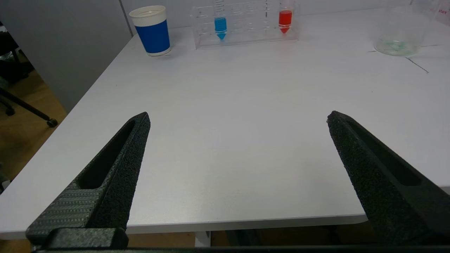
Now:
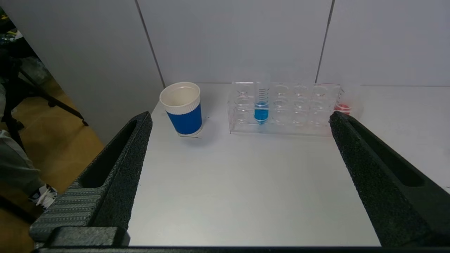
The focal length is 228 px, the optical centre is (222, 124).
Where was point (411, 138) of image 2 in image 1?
[346, 32]
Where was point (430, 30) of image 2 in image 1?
out of view
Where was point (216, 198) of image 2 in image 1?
[187, 81]
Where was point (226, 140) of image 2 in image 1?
[194, 53]
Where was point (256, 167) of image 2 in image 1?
[221, 61]
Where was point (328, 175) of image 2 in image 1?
[282, 57]
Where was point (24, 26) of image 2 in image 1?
out of view
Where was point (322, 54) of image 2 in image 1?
out of view
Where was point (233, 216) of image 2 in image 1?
[204, 88]
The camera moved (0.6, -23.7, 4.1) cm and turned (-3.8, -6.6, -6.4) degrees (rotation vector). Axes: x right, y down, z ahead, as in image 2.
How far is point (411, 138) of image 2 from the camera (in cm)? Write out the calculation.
Same point in image 1: (346, 32)
Lens distortion: small
Corrected for the turn = (346, 32) rotated by (3.8, 6.6, 6.4) degrees = (399, 24)
Parallax in y = 24 - 138 = -114 px
Pixels from centre = 24 - 124 = -100 px
Depth = (focal length × move down - pixels from centre × move ahead) / parallax = (228 × (-23.7) - (-100) × 4.1) / (-114) = (-5403.6 - (-410)) / (-114) = -4993.6 / (-114) = 43.8 cm
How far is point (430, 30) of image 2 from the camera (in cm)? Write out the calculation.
Same point in image 1: out of view, so can't triangulate
Depth by eye ≈ 44.2 cm
